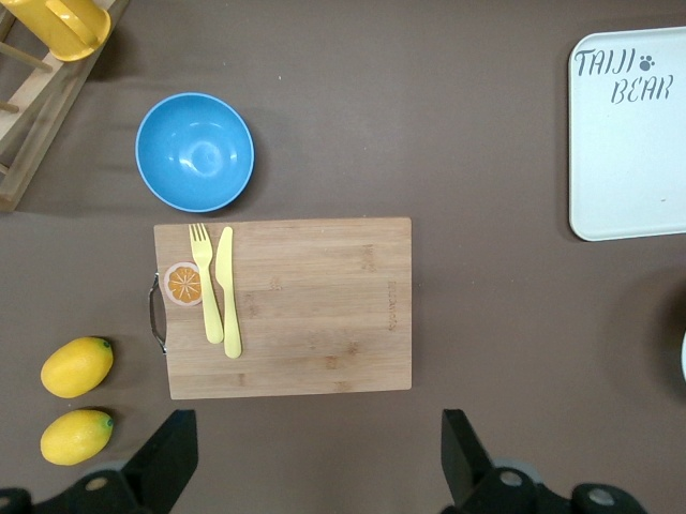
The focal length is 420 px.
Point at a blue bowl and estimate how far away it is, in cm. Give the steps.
Position in the image: (194, 141)
Opposite edges: (135, 152), (253, 152)
Apparent size = 253 - 135 = 118 px
Physical size ~ 13.3 cm
Distance from the camera = focal length * physical size / apparent size = 420 * 13.3 / 118 = 47.3 cm
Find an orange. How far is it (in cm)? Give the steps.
Position in the image: (182, 277)
Opposite edges: (182, 262), (182, 305)
Apparent size = 305 - 262 = 43 px
Physical size ~ 5.6 cm
Distance from the camera = focal length * physical size / apparent size = 420 * 5.6 / 43 = 54.7 cm
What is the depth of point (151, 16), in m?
0.50
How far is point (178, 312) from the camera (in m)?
0.54
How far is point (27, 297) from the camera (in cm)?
53.9
